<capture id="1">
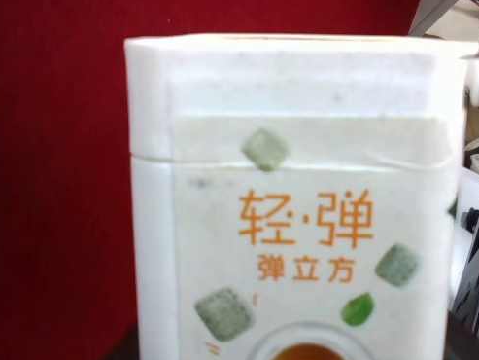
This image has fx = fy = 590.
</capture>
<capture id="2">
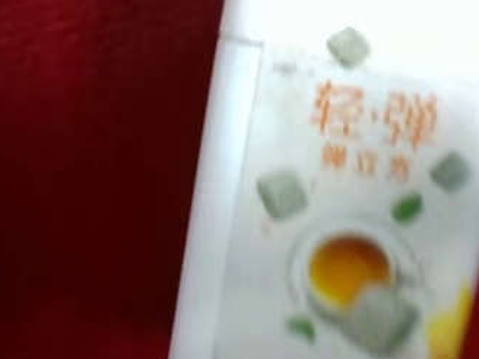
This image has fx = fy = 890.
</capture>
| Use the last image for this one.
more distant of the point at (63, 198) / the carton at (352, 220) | point at (63, 198) |
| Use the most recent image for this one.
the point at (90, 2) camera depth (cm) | 15.6 |
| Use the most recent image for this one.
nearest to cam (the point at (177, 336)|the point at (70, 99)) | point at (177, 336) |
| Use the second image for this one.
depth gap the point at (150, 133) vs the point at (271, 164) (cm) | 4.0 |
